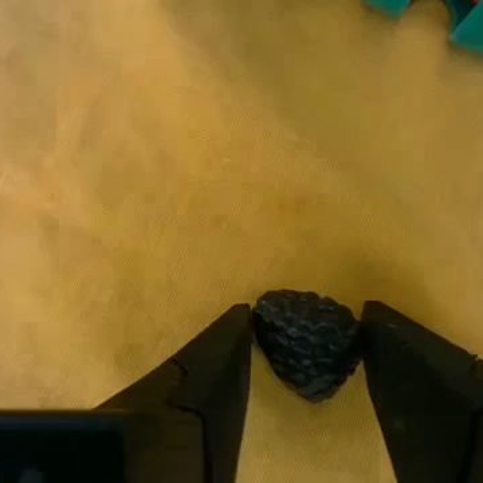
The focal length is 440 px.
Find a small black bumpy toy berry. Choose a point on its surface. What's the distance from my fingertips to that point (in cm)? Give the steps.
Where the fingertips would meet: pixel (296, 322), depth ~ 11.0 cm
Small black bumpy toy berry: pixel (307, 328), depth ~ 10.0 cm
Ahead = object depth - fingertip depth = 10.0 - 11.0 = -1.0 cm
Right of the fingertips ~ 0.2 cm
Down from the fingertips ~ 0.0 cm
Distance = sqrt(ahead**2 + right**2 + down**2) = sqrt((-1.0)**2 + 0.2**2 + 0.0**2) = 1.0 cm
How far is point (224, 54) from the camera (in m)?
0.120
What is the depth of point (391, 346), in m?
0.079
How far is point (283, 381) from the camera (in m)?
0.105
